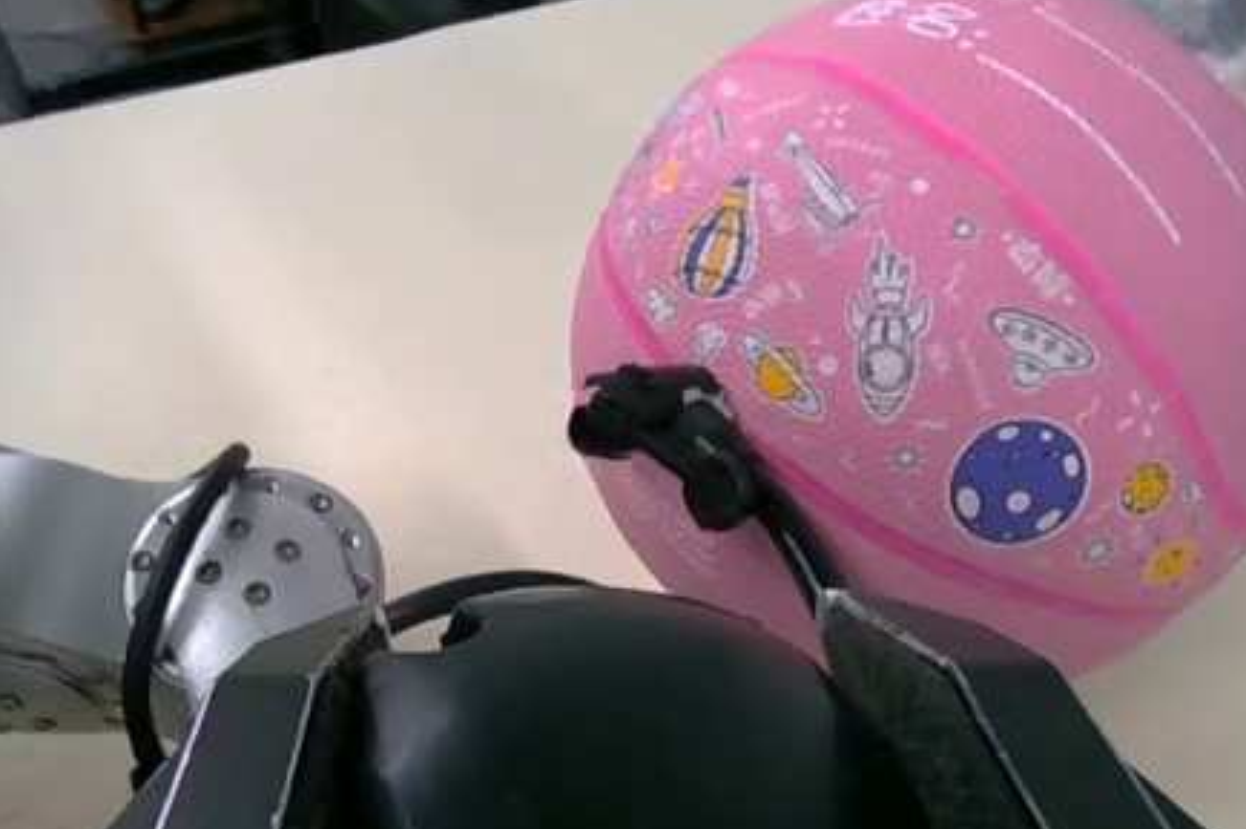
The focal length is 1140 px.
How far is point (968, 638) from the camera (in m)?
0.079
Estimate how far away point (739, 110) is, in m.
0.241
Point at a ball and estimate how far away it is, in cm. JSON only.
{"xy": [968, 230], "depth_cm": 20.9}
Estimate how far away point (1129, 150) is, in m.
0.214
